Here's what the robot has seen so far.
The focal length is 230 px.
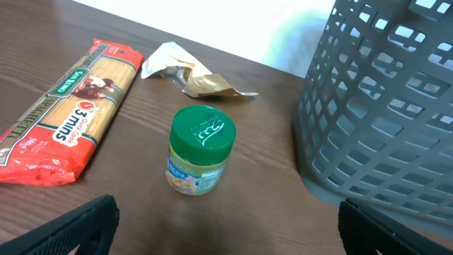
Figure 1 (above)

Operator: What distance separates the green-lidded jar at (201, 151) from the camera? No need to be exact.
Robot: ~8 inches
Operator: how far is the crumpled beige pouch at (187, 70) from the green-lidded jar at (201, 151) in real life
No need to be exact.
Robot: ~9 inches
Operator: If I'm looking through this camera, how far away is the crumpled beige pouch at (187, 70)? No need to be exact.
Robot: ~16 inches
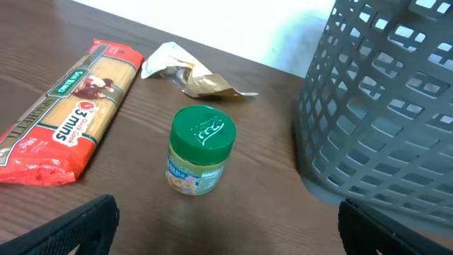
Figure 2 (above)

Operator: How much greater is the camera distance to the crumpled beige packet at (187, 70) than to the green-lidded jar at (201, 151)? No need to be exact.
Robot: ~8 inches
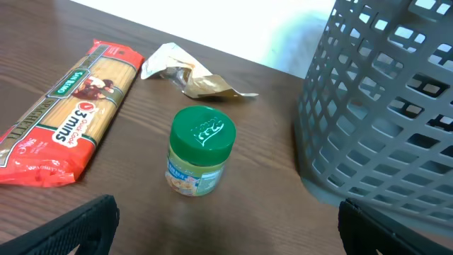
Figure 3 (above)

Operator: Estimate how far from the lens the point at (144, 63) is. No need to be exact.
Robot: ~17 inches
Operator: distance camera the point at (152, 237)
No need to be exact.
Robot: ~9 inches
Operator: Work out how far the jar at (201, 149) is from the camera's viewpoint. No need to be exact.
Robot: ~8 inches
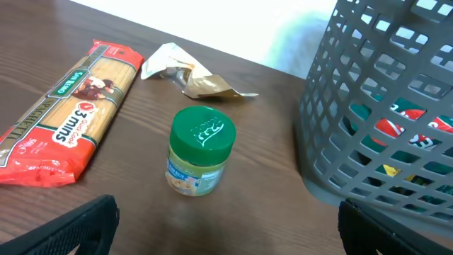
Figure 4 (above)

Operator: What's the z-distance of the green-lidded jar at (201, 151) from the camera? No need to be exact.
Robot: ~8 inches
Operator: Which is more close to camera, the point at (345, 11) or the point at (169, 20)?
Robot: the point at (345, 11)
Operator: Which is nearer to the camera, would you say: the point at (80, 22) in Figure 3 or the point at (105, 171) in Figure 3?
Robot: the point at (105, 171) in Figure 3
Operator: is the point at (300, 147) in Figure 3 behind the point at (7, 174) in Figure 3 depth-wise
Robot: yes
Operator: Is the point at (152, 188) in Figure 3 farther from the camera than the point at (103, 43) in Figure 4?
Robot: no
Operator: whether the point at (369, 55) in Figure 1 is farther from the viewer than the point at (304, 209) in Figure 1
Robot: no
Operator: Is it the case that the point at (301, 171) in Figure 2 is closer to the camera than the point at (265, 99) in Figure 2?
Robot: yes
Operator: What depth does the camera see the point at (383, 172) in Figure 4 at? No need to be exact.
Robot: ~10 inches
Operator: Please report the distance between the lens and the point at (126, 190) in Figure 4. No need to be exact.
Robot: ~10 inches
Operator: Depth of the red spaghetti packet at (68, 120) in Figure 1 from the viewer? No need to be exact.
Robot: ~10 inches
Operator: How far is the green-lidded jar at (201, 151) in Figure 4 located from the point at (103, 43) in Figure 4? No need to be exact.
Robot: ~13 inches
